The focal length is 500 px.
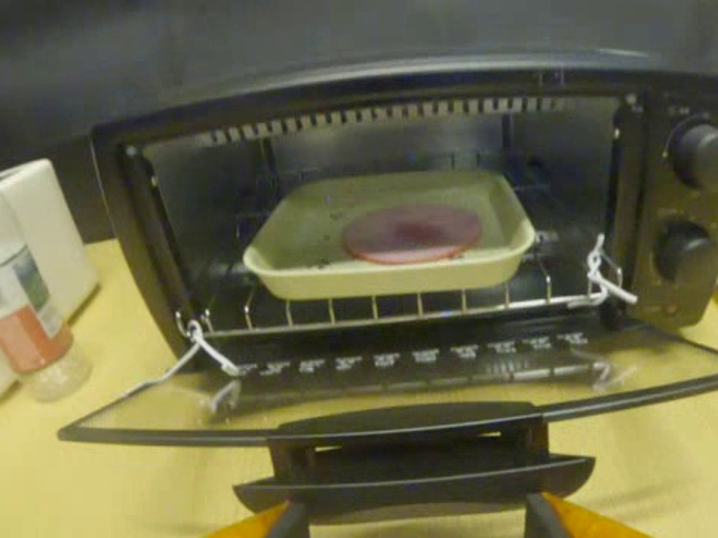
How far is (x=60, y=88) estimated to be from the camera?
51.3 centimetres

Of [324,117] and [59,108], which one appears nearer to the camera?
[324,117]

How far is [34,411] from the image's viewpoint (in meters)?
0.33

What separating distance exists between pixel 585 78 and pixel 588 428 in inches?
8.33

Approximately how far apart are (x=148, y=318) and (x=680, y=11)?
0.75 m

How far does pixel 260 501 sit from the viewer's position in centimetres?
13.9

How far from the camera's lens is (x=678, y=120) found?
0.20m

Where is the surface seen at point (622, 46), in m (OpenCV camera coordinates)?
(0.314, -0.318, 0.483)

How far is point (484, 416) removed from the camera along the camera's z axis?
0.15 m

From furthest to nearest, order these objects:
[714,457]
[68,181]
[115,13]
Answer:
[68,181] > [115,13] > [714,457]

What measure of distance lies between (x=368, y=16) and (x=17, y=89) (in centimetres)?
47.8

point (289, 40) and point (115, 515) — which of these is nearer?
point (115, 515)

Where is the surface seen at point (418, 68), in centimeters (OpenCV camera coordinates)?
(2.5, -10.5, 20.6)

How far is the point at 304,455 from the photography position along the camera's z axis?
0.16 metres

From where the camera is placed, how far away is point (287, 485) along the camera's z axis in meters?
0.14

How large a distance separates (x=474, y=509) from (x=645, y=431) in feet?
0.52

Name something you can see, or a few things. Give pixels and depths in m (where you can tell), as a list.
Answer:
- bottle (5,275): 0.286 m
- glass door (419,382)
- round pink food (411,232)

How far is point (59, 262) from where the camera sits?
431 millimetres
